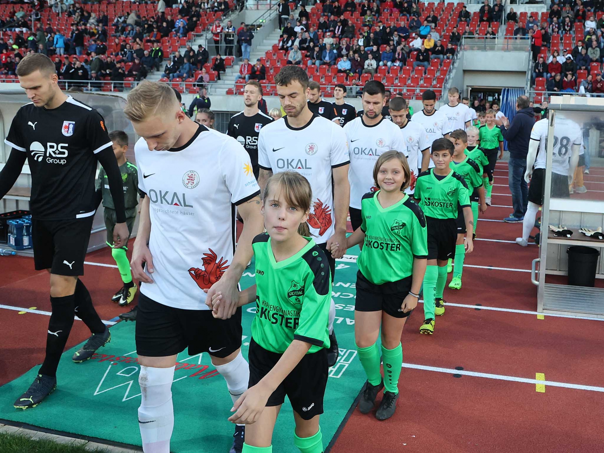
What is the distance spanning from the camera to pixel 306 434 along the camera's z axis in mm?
3170

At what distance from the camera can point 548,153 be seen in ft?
22.2

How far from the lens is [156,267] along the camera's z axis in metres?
3.37

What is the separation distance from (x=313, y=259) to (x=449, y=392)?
2.61 metres

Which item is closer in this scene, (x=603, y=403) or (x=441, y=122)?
(x=603, y=403)

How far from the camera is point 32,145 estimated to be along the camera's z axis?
4.49m

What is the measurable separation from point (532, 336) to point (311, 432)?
3.85m

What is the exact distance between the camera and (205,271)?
10.8ft

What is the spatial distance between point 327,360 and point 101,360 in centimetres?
300

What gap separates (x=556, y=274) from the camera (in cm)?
867

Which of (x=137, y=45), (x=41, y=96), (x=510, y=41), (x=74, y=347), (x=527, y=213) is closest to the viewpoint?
(x=41, y=96)

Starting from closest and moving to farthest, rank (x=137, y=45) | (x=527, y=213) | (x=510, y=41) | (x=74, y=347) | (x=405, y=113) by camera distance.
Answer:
(x=74, y=347)
(x=405, y=113)
(x=527, y=213)
(x=510, y=41)
(x=137, y=45)

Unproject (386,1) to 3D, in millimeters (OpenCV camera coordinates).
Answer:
(4250, -11291, 30309)

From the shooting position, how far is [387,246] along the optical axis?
4.30 m

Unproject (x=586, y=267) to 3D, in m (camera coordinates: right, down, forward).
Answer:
(3.75, 0.54, 7.95)

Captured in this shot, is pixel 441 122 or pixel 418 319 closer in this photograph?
pixel 418 319

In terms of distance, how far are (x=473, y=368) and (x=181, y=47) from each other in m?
27.8

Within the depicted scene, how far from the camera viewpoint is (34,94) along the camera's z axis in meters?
4.31

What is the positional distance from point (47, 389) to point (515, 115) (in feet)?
32.9

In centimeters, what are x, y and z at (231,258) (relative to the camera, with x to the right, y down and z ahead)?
(-40, 18, 339)

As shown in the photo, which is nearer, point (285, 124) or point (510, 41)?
point (285, 124)

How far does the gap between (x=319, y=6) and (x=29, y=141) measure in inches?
1143

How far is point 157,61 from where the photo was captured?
94.8ft
